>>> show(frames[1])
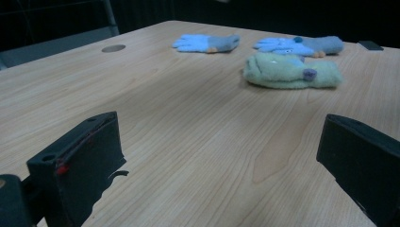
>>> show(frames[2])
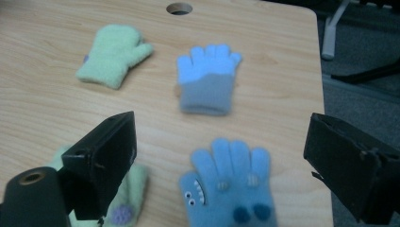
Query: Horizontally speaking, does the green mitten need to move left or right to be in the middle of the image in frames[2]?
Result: right
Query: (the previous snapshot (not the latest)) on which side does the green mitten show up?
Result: right
